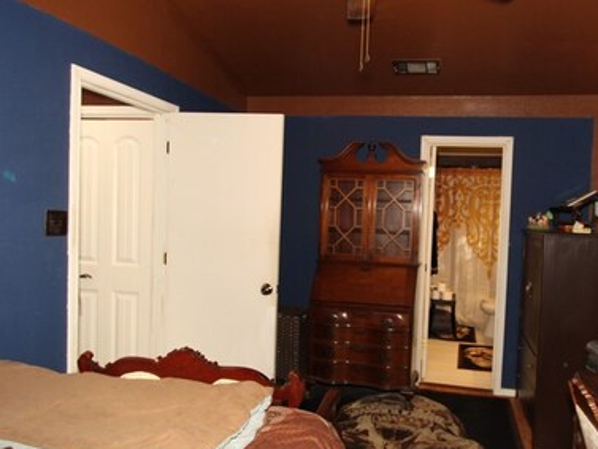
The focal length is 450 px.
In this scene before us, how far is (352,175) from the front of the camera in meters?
3.41

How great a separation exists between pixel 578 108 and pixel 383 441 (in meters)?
2.80

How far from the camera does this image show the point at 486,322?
497 cm

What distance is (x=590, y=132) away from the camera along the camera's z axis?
3.10 m

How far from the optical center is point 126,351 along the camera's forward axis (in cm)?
318

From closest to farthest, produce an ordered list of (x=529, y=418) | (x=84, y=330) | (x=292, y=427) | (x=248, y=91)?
(x=292, y=427) < (x=529, y=418) < (x=84, y=330) < (x=248, y=91)

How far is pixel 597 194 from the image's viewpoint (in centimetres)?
268

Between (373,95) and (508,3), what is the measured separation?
141 cm

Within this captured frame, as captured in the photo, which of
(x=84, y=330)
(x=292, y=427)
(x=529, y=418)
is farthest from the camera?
(x=84, y=330)

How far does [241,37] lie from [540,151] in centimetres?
237

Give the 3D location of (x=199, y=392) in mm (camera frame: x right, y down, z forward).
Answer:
(-278, 492, 1385)

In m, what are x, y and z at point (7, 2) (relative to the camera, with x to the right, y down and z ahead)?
(-1.12, -0.88, 2.00)

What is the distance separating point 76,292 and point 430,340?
3.66 metres

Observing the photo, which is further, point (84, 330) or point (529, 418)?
point (84, 330)

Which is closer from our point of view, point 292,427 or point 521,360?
point 292,427

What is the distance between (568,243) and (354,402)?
1909 millimetres

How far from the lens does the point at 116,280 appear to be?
3169mm

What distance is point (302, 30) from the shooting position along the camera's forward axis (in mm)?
2970

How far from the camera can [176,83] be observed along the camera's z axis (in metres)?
3.09

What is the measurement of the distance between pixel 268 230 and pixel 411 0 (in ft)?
5.30

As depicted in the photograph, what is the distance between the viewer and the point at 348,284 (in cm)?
329

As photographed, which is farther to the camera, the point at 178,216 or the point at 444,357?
the point at 444,357

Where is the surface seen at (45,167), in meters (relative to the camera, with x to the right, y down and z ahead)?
(-1.09, -0.25, 2.21)
